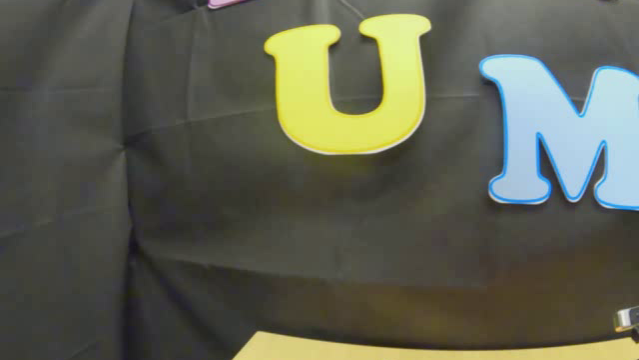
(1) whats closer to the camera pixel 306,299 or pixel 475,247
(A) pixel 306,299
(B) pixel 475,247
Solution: B
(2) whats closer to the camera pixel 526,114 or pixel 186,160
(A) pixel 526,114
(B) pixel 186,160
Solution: A
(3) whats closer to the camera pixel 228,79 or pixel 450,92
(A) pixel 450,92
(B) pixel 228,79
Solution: A
